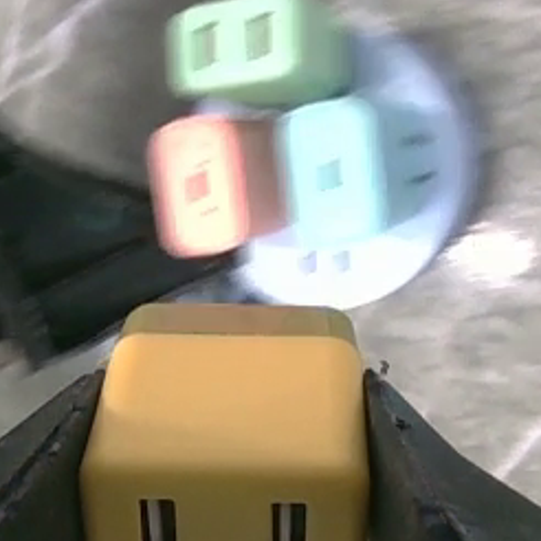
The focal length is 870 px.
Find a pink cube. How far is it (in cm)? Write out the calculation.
Position in the image: (214, 183)
Opposite edges: (209, 116), (222, 252)
Size in the image = √((222 − 209)² + (252 − 116)²) = 137 px
Actual size ≈ 4.2 cm
Distance = focal length × actual size ÷ size in the image = 870 × 4.2 ÷ 137 = 26.7 cm
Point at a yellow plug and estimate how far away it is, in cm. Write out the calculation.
Position in the image: (225, 471)
Opposite edges: (89, 445), (366, 453)
Size in the image = √((366 − 89)² + (453 − 445)²) = 277 px
Actual size ≈ 3.8 cm
Distance = focal length × actual size ÷ size in the image = 870 × 3.8 ÷ 277 = 11.9 cm
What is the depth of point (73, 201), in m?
0.284
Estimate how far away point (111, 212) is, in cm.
29.0
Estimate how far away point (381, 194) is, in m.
0.254
